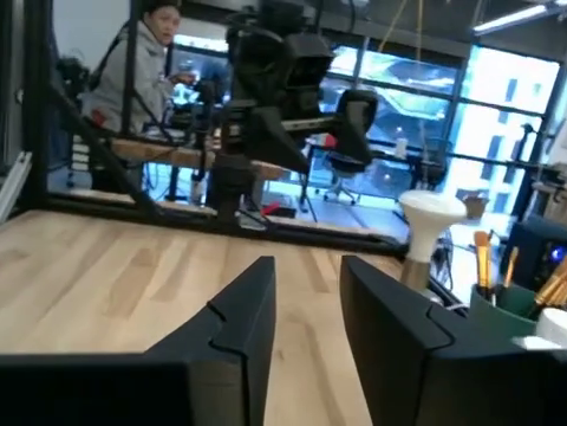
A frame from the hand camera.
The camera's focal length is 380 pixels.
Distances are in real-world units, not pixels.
- Could you work out the distance between the point at (226, 197) and the point at (227, 108)?
- 402 mm
- Tell me how far into the scene the point at (274, 19) sits, measured from the camera.
- 419 mm
- Depth to the point at (226, 197), please.
- 765 mm
- What's the distance to the point at (227, 108) from the camera position?
- 374 mm
- Tell me how far into the scene the point at (545, 53) sits, measured from the camera.
- 4104 mm
- I need to know which of the point at (188, 310) and the point at (473, 143) is farther from the camera.
- The point at (473, 143)
- Camera-to-point at (430, 212) range?
- 518 mm
